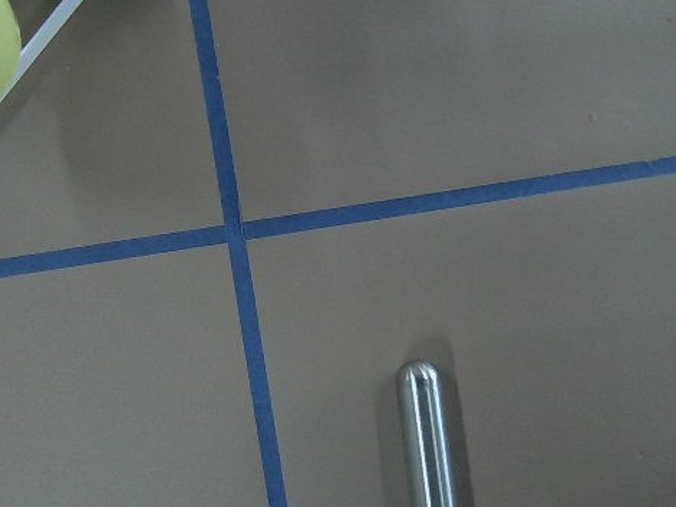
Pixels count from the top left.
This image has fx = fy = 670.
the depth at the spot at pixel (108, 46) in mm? roughly 353 mm
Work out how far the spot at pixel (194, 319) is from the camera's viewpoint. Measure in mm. roughly 360 mm
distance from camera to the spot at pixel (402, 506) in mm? roughly 371 mm
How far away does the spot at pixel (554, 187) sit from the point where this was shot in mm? roughly 372 mm
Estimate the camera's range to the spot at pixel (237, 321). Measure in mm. roughly 362 mm
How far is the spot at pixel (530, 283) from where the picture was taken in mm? roughly 372 mm
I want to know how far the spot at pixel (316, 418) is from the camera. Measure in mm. roughly 366 mm
